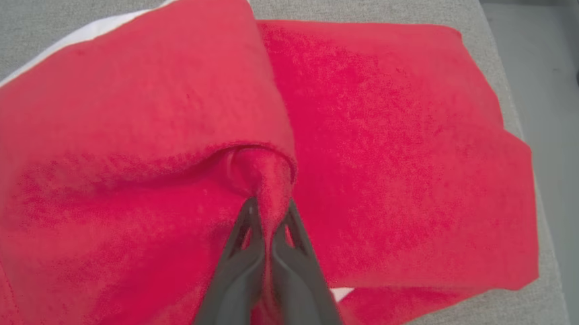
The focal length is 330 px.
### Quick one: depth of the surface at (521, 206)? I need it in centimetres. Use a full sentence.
From the look of it, the surface at (521, 206) is 17.0cm from the camera.

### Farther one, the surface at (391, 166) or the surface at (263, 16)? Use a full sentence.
Between the surface at (391, 166) and the surface at (263, 16), the one lying at greater depth is the surface at (263, 16).

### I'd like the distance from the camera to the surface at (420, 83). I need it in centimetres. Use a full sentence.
The surface at (420, 83) is at a depth of 17.3cm.

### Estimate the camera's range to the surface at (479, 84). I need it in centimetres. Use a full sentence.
From the viewpoint of this photo, the surface at (479, 84) is 19.1cm away.

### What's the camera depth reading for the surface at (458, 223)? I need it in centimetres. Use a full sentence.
The surface at (458, 223) sits 16.1cm from the camera.

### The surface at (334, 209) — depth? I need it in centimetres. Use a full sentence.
The surface at (334, 209) appears at a camera distance of 15.6cm.

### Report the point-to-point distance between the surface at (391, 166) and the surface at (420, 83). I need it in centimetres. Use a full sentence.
The surface at (420, 83) lies at a distance from the surface at (391, 166) of about 4.6cm.

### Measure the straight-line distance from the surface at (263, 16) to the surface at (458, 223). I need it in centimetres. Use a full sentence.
Going straight from the surface at (263, 16) to the surface at (458, 223) covers 16.8cm.

